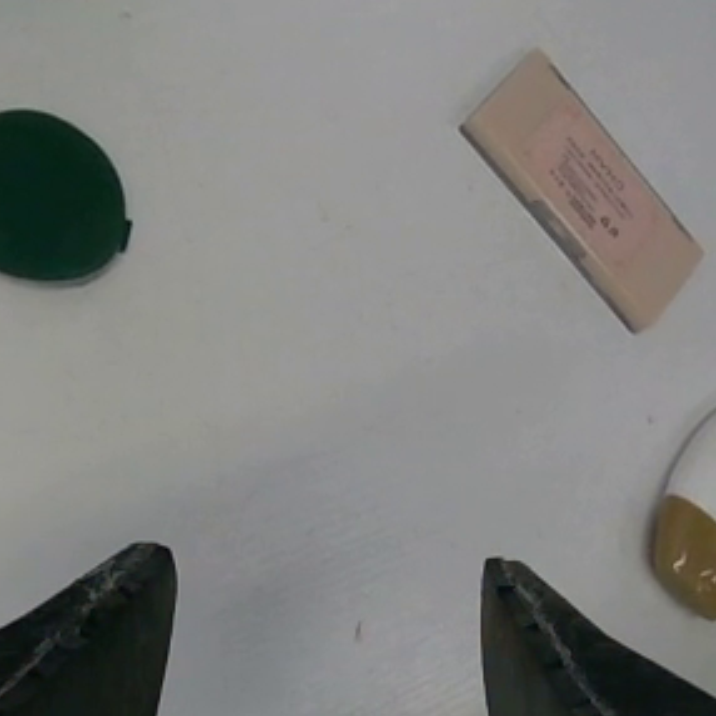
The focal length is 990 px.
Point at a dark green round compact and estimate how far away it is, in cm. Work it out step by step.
Pixel: (36, 201)
Opposite edges: (5, 112), (61, 281)
Size in pixels = sqrt((61 - 5)^2 + (281 - 112)^2) = 178 px
Physical size ≈ 5.2 cm
Depth = focal length * physical size / size in pixels = 990 * 5.2 / 178 = 28.9 cm
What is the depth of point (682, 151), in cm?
40.0
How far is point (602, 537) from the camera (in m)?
0.37
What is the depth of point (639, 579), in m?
0.38
